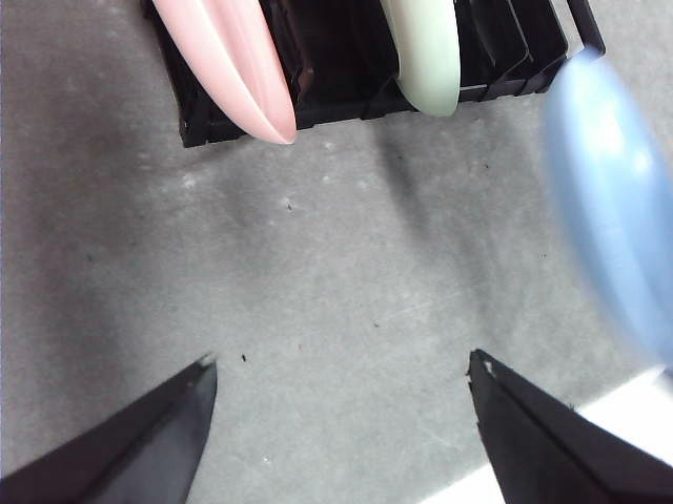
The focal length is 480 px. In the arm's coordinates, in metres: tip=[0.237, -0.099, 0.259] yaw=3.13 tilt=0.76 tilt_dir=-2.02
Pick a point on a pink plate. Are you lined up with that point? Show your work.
Pink plate: at (223, 39)
Going straight down, the gripper lands at: (221, 394)
Offset right in the image ≈ -0.032 m
Offset up in the image ≈ 0.161 m
Image right, in the arm's axes = (cos(yaw), sin(yaw)) = (cos(3.13), sin(3.13)) = (-1.000, 0.012)
Image up, in the arm's axes = (-sin(yaw), cos(yaw)) = (-0.012, -1.000)
Move = offset right × image right + offset up × image up = -0.032 × (-1.000, 0.012) + 0.161 × (-0.012, -1.000) = (0.030, -0.161) m
New position = tip + move = (0.237, -0.099) + (0.030, -0.161) = (0.267, -0.260) m
Distance to move = √(0.030² + (-0.161)²) = 0.164 m
Lined up (within 0.02 m)? 0.164 ≥ 0.02, so no
